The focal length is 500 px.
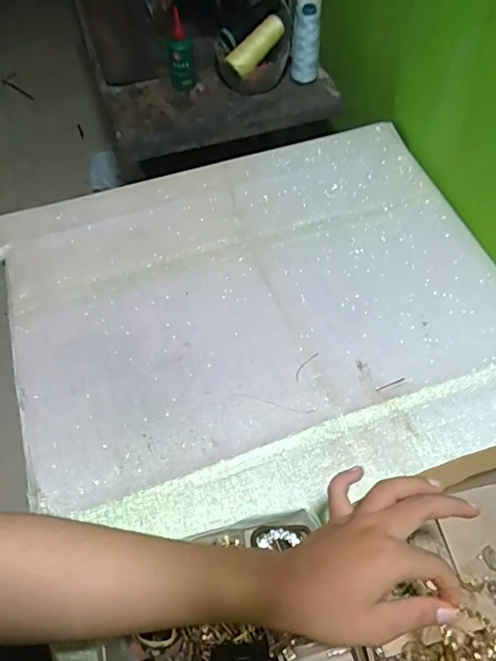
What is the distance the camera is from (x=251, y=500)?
0.50 m

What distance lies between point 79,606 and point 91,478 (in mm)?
224

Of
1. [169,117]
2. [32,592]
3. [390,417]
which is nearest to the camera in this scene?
[32,592]

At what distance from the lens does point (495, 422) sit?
52.5 centimetres

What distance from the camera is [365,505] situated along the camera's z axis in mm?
342

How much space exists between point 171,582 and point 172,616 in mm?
20

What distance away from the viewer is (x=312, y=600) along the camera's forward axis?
0.988 ft

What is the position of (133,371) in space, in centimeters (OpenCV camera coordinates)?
(-13.0, 4.7, 56.8)

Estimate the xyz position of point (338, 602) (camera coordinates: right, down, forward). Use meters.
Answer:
(0.055, 0.164, 0.300)

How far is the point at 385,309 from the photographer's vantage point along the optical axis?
603 millimetres

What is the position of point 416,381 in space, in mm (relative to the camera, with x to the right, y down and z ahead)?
(187, 57, 554)

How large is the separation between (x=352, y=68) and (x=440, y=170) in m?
0.27

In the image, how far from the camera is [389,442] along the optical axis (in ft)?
1.71

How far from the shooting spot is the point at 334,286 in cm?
61.9

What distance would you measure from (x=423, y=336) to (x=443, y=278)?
0.09 metres

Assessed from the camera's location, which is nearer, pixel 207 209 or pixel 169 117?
pixel 207 209

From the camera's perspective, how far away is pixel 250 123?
0.78m

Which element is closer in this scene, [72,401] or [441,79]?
[72,401]

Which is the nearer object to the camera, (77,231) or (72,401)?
(72,401)

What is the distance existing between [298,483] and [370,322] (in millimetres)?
210

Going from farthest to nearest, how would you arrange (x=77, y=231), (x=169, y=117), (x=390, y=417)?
(x=169, y=117), (x=77, y=231), (x=390, y=417)

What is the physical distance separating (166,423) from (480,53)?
0.53 metres

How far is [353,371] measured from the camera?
564 mm
